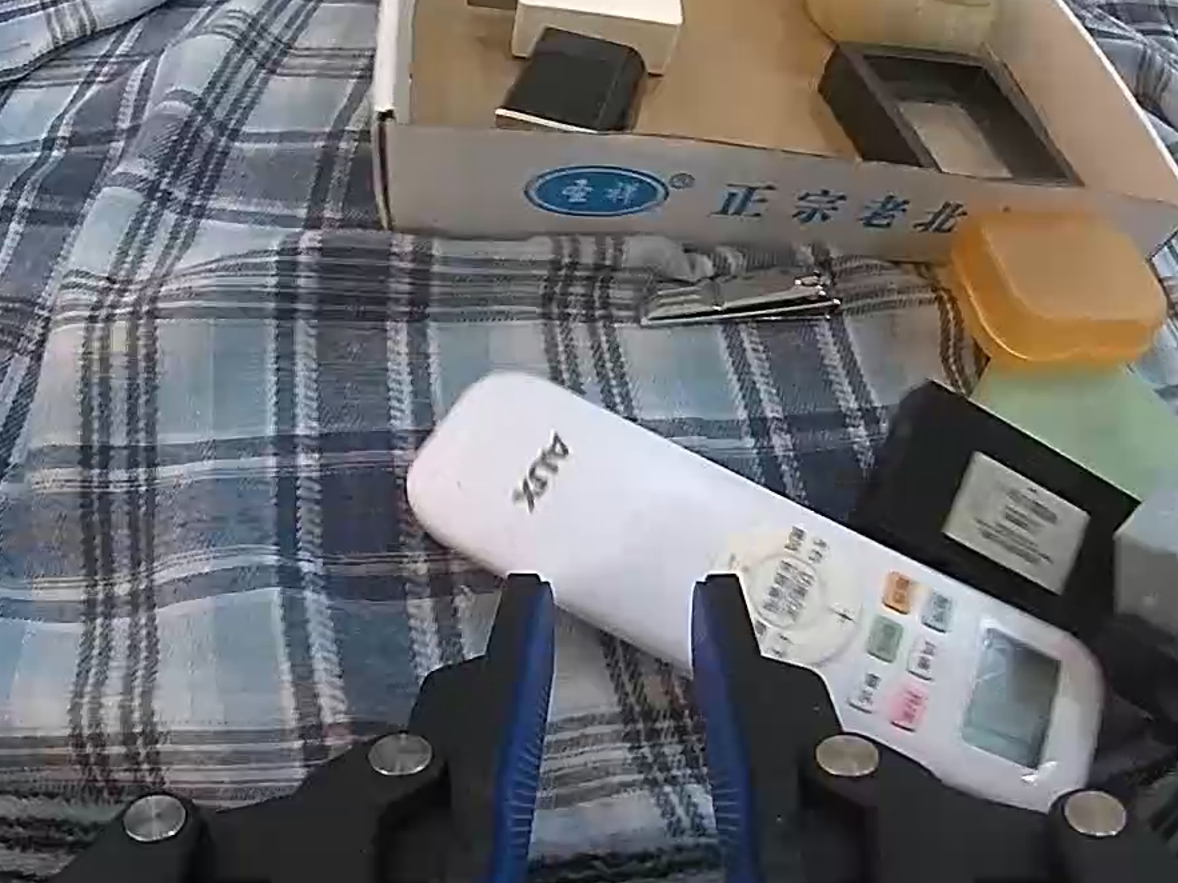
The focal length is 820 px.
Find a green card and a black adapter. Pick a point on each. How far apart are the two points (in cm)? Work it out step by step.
Green card: pixel (1090, 420), depth ≈ 19.1 cm
Black adapter: pixel (568, 80), depth ≈ 18.4 cm
Difference in the image plane ≈ 15.8 cm
Depth difference = 19.1 - 18.4 = 0.7 cm
Straight-line distance = sqrt(difference in the image plane^2 + depth difference^2) = sqrt(15.8^2 + 0.7^2) = 15.8 cm
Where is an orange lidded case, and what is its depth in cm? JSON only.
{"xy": [1055, 288], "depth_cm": 18.2}
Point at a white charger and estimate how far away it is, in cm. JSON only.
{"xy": [602, 2], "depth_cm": 22.3}
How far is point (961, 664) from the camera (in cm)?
13.9
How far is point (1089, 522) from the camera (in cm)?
15.5
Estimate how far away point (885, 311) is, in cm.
20.3
